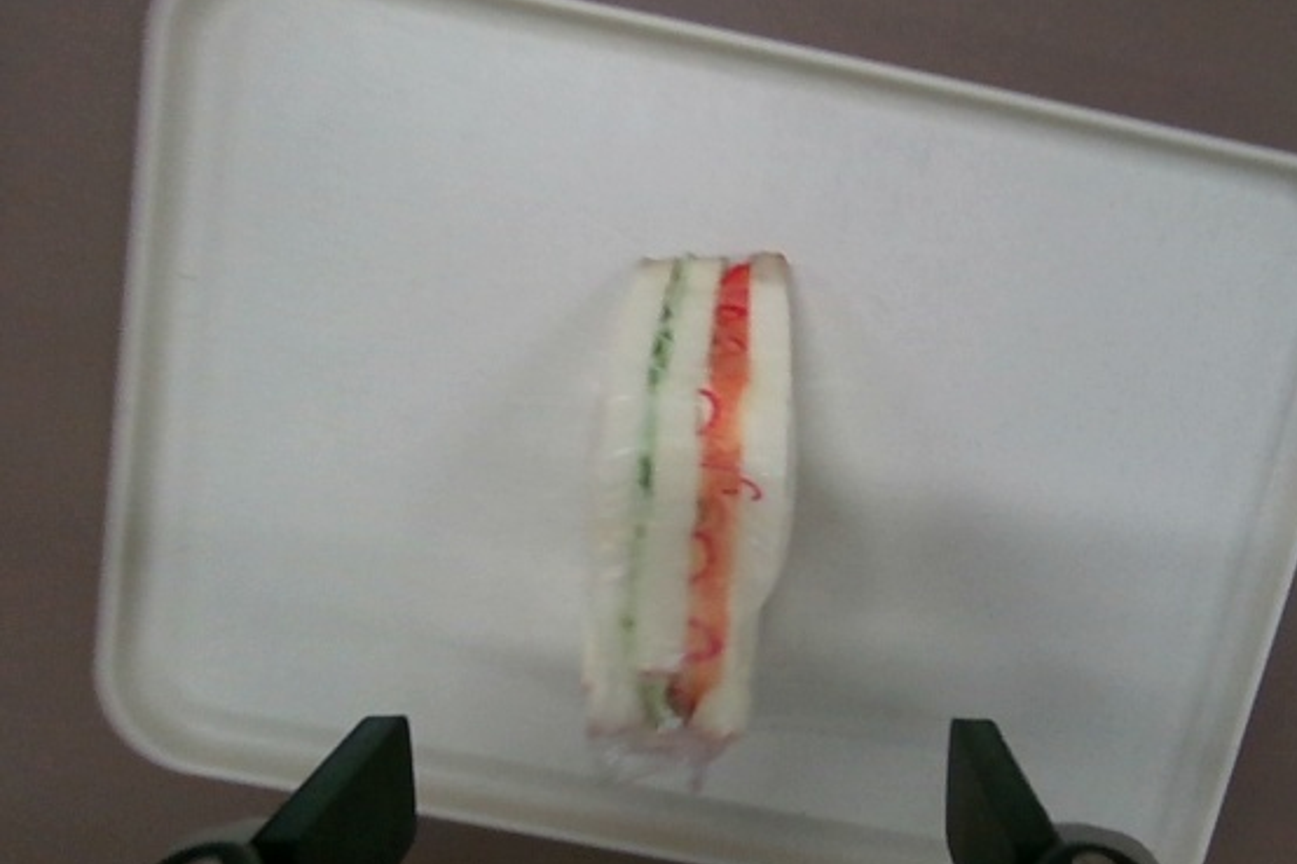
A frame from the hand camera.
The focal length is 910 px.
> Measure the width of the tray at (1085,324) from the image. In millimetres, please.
about 270 mm
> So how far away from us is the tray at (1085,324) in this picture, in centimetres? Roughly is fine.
about 29 cm
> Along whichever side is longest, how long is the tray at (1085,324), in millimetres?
about 386 mm
